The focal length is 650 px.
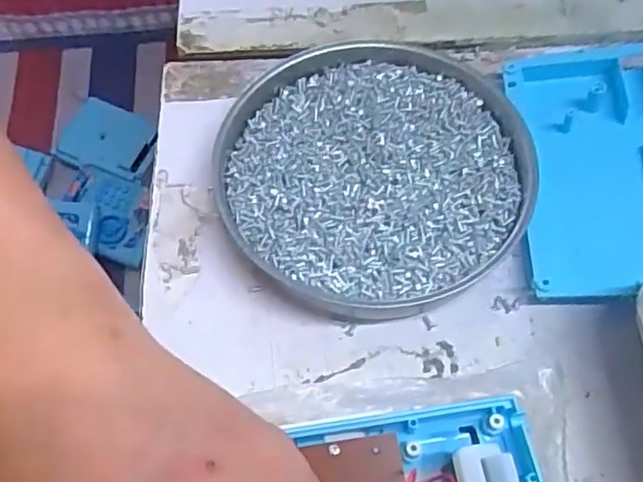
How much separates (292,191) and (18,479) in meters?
0.172

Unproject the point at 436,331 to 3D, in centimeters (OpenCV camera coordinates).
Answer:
(4.8, 3.8, 27.0)

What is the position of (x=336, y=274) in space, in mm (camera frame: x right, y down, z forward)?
(6, 14, 267)

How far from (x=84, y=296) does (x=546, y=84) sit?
0.244m

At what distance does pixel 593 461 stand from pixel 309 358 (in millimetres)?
116

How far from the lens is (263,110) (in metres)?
0.309

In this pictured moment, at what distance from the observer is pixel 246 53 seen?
1.113 ft

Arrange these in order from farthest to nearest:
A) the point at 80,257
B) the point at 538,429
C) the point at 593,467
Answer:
1. the point at 593,467
2. the point at 538,429
3. the point at 80,257

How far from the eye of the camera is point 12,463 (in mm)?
148

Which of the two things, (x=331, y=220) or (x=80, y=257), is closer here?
(x=80, y=257)

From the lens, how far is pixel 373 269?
0.878 feet

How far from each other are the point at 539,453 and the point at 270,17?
25.2 cm

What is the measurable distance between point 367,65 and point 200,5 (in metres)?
0.103

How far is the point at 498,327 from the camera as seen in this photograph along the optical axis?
0.271m

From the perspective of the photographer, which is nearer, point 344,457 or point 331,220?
point 344,457

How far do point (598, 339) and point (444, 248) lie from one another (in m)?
0.073

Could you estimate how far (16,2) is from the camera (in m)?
1.165

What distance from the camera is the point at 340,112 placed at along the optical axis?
31.2 cm

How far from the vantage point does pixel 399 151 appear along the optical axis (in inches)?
11.88

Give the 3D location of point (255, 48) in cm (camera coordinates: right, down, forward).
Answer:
(-3.5, -10.1, 34.1)

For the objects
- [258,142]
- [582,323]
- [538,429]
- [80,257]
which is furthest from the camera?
[258,142]

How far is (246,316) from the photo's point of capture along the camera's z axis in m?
0.277

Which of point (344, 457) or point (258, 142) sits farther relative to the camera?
point (258, 142)
